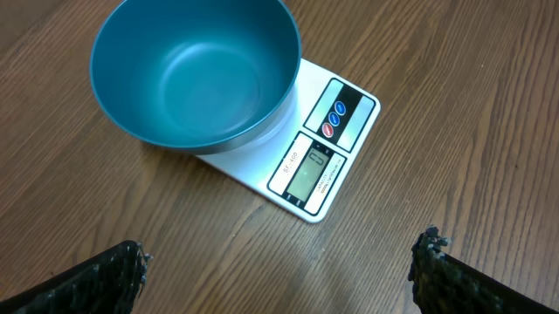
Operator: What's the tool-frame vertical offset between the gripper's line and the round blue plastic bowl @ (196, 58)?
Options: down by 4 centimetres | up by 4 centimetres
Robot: up by 4 centimetres
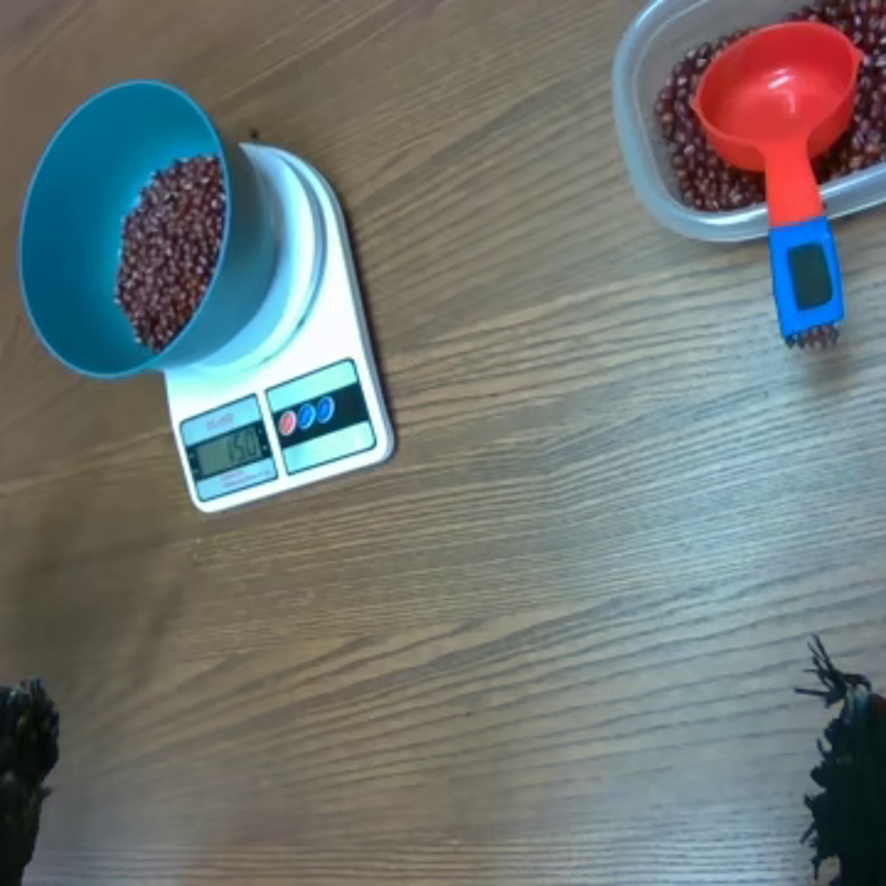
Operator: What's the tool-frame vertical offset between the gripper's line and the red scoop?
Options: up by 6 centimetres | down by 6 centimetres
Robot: up by 6 centimetres
